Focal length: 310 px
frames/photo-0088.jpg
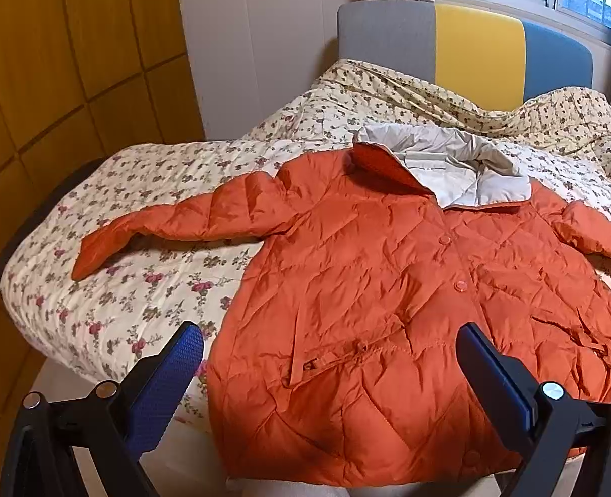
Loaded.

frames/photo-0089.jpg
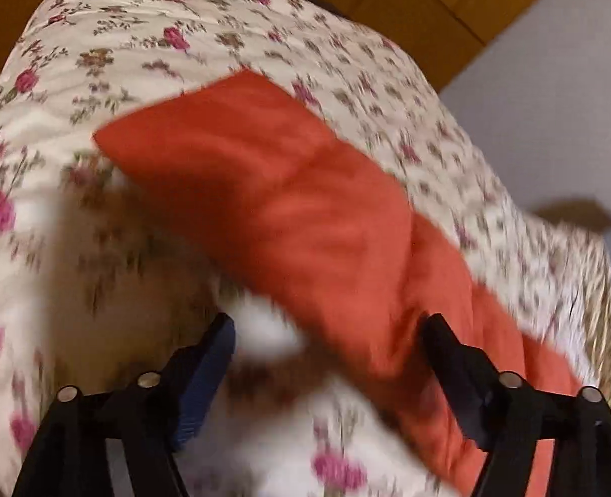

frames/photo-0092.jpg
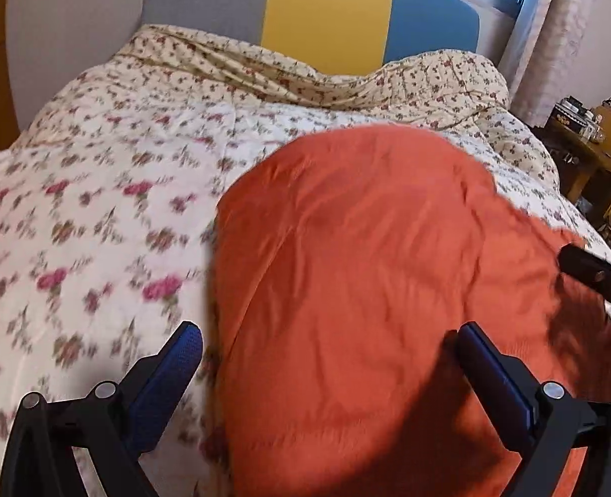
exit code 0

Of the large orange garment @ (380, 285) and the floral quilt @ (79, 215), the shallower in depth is the large orange garment.
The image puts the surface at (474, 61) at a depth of 823 mm.
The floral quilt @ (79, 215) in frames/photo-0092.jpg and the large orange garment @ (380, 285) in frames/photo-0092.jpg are 262 mm apart.
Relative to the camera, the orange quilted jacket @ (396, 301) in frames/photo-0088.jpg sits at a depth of 311 mm.
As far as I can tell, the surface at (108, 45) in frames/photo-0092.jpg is 891 mm from the camera.
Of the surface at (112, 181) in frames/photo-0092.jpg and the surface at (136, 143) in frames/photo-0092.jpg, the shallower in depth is the surface at (112, 181) in frames/photo-0092.jpg.
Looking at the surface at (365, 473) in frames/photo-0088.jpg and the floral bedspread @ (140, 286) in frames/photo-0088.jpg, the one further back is the floral bedspread @ (140, 286) in frames/photo-0088.jpg.
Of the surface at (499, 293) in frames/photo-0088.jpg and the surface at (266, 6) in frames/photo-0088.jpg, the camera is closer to the surface at (499, 293) in frames/photo-0088.jpg.
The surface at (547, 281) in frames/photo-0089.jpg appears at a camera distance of 315 mm.
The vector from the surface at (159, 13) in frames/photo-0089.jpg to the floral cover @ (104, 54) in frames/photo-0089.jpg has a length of 95 mm.
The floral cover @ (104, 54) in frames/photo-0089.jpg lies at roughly 149 mm from the camera.
